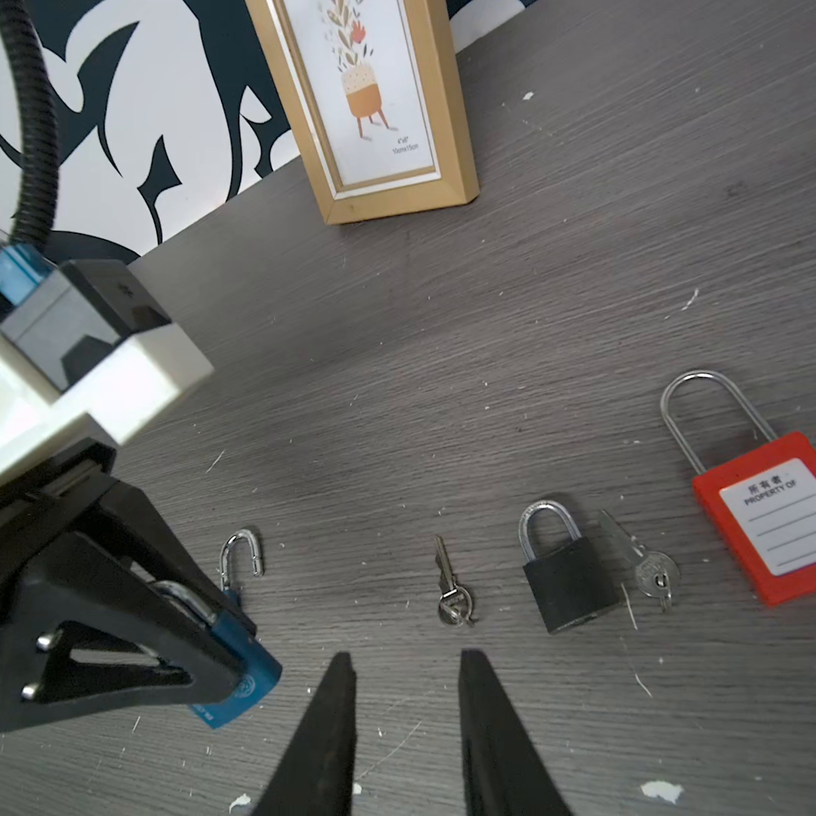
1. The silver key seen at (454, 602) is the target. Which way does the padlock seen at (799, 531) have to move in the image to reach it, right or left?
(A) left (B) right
(A) left
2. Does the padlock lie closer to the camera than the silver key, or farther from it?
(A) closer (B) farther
(A) closer
